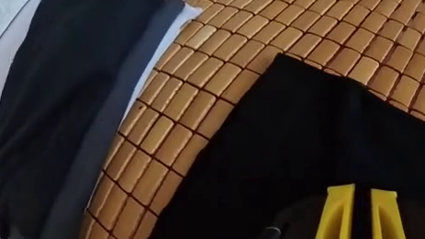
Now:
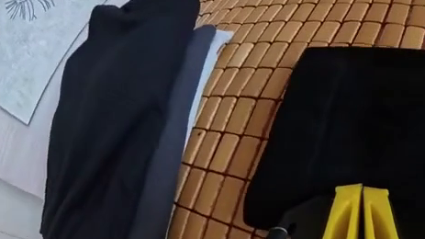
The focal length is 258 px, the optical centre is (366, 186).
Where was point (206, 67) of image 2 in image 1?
[164, 40]
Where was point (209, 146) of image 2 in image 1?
[146, 123]
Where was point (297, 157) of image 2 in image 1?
[219, 160]
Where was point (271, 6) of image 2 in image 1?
out of view
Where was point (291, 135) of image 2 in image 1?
[219, 136]
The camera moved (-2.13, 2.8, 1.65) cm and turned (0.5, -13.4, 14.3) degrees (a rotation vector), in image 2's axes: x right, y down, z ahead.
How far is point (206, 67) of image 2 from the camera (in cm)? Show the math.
Match in image 1: (164, 40)
Lens distortion: too large to triangulate
Depth by eye ≈ 22.5 cm
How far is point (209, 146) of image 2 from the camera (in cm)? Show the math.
Match in image 1: (146, 123)
Lens distortion: too large to triangulate
Depth by eye ≈ 22.1 cm
